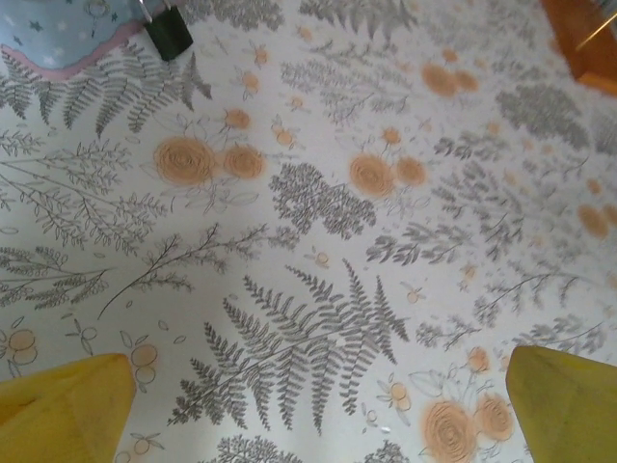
Determine how far the end effector tips are from the small dark padlock located at (168, 31). (Unit: centimetres) No need to be exact. Answer: approx. 28 cm
